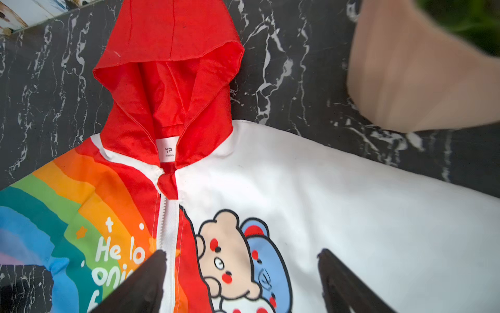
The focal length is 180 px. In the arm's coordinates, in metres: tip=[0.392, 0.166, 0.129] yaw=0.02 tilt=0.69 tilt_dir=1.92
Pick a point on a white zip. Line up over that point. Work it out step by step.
White zip: pixel (167, 228)
Spot straight below the gripper: (268, 226)
Offset right in the image ≈ -0.128 m
Offset up in the image ≈ -0.008 m
Image right, in the arm's axes = (cos(yaw), sin(yaw)) = (cos(0.02), sin(0.02)) = (1.000, 0.020)
Image up, in the arm's axes = (-sin(yaw), cos(yaw)) = (-0.020, 1.000)
Move = offset right × image right + offset up × image up = -0.128 × (1.000, 0.020) + (-0.008) × (-0.020, 1.000) = (-0.128, -0.011) m
Target = tip + move = (0.392, 0.166) + (-0.128, -0.011) = (0.264, 0.155) m
Distance to move = √((-0.128)² + (-0.011)²) = 0.128 m
Lined up already (within 0.02 m)? 0.128 ≥ 0.02, so no
